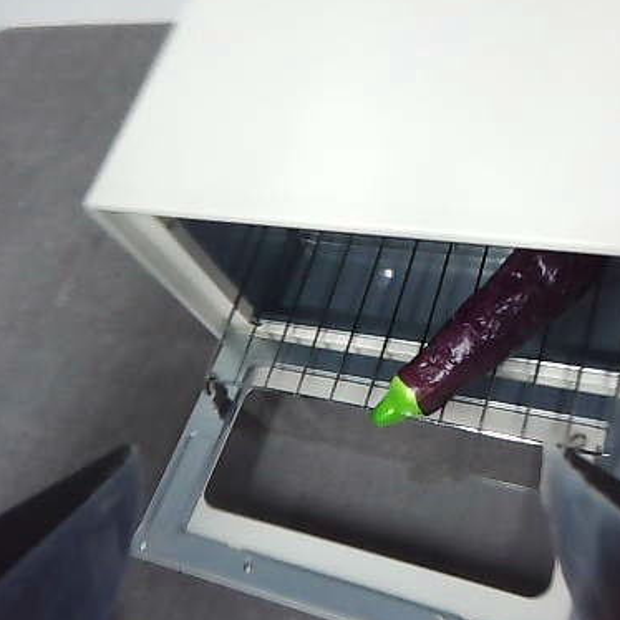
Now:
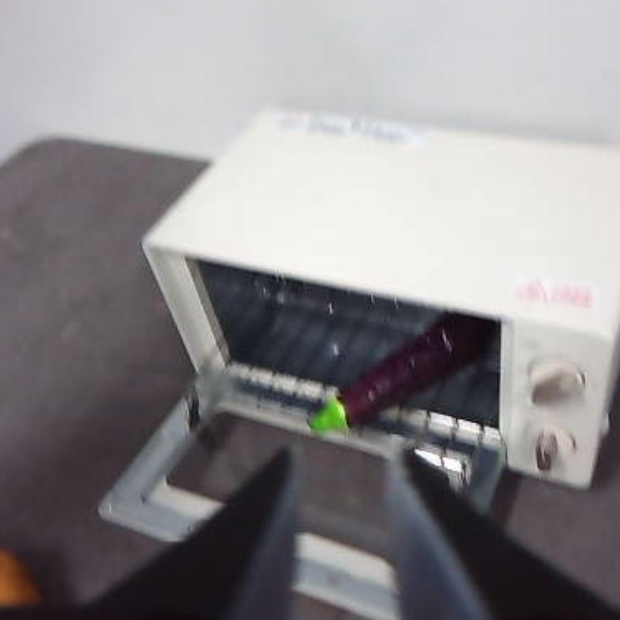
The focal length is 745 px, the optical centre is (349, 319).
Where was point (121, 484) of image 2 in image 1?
[154, 510]
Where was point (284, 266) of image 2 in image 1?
[286, 217]
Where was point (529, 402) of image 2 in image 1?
out of view
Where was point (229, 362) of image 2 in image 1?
[255, 317]
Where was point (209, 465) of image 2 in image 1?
[258, 455]
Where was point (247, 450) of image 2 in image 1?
[302, 430]
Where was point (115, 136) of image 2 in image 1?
[69, 16]
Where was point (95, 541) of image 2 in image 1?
[141, 570]
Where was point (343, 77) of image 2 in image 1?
out of view
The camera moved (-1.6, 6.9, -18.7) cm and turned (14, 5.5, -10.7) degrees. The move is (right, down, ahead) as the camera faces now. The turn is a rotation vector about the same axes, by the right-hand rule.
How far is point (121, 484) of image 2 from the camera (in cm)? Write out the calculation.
In image 1: (154, 510)
Lens distortion: small
Without the rotation = (154, 510) rotated by (-14, -5.5, 10.7) degrees = (-3, 677)
Disparity in y = 677 - 484 = 193 px
Pixels from centre = 677 - 319 = 358 px
Depth = (focal length * move down - pixels from centre * move ahead) / disparity = (745 * 6.9 - 358 * (-18.7)) / 193 = (5140.5 - (-6694.6)) / 193 = 11835.1 / 193 = 61.3 cm
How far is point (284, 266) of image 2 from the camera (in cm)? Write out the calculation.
In image 1: (286, 217)
Lens distortion: small
Without the rotation = (286, 217) rotated by (-14, -5.5, 10.7) degrees = (217, 382)
Disparity in y = 382 - 266 = 116 px
Pixels from centre = 382 - 319 = 63 px
Depth = (focal length * move down - pixels from centre * move ahead) / disparity = (745 * 6.9 - 63 * (-18.7)) / 116 = (5140.5 - (-1178.1)) / 116 = 6318.6 / 116 = 54.5 cm
